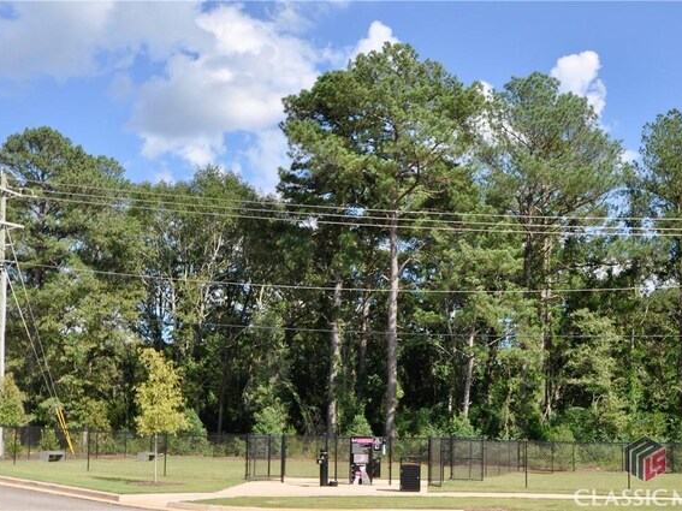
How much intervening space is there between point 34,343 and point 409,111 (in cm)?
3034

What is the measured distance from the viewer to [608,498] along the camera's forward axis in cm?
2579

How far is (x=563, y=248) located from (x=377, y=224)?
42.5 feet

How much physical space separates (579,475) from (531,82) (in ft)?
87.0

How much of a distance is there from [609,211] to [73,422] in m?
37.8

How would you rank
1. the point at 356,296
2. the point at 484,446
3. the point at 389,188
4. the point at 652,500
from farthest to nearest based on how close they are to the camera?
1. the point at 356,296
2. the point at 389,188
3. the point at 484,446
4. the point at 652,500

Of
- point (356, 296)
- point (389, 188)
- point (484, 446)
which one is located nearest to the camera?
point (484, 446)

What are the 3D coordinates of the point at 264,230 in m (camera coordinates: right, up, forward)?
(-5.33, 1.75, 59.08)

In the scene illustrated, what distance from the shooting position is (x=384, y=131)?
5370cm

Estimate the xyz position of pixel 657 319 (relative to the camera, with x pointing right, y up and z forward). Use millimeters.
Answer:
(21609, -4354, 58358)

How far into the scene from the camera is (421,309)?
54487 millimetres

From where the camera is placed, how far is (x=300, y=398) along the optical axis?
199ft

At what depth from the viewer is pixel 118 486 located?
88.1ft

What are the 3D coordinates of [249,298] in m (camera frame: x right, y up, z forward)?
(-7.11, -3.37, 66.35)

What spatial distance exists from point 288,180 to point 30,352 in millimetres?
21814

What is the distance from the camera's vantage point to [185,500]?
76.4ft

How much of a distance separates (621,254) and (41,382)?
39.8 m

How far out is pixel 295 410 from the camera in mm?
60864

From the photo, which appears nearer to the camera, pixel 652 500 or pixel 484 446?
pixel 652 500

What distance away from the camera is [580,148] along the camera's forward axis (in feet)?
179

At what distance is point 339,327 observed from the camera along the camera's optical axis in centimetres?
5656

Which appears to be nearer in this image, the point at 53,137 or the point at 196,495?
the point at 196,495
